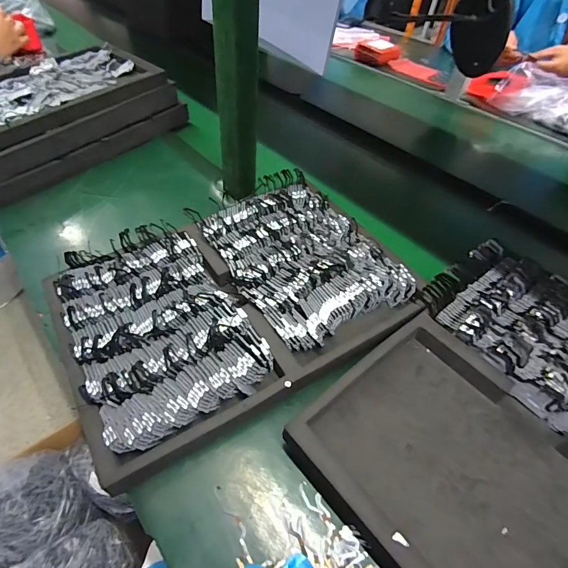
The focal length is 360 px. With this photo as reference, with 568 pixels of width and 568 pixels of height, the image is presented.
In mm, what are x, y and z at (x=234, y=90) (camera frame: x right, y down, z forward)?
(-69, -260, 498)

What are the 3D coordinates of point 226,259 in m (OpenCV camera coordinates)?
(-0.080, -0.032, 0.486)

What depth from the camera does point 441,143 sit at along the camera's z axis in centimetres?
108.1

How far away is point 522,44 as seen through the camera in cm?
121.3

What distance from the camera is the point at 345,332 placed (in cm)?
45.0

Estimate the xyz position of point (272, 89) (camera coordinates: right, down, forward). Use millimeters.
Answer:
(-38, -518, 993)

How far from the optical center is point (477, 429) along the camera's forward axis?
1.245ft

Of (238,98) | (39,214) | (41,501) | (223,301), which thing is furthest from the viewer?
(41,501)

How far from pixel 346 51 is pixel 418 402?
1.18 m

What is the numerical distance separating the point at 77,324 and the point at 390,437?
1.232ft

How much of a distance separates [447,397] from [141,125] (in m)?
0.74

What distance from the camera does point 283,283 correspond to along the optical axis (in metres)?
0.46

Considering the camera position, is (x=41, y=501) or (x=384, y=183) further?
(x=384, y=183)

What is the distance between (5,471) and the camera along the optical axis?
0.73 metres

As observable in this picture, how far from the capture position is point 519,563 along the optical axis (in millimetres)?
309

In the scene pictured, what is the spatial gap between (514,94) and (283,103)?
1.787ft

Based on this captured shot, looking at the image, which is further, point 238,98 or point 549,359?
point 238,98

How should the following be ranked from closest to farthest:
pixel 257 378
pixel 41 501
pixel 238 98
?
pixel 257 378
pixel 238 98
pixel 41 501

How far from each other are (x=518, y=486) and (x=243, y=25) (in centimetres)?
58.2

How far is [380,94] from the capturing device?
1.16 metres

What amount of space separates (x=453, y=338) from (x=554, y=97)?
2.515 ft

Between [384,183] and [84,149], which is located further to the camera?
[384,183]

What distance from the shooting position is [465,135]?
101.6 cm
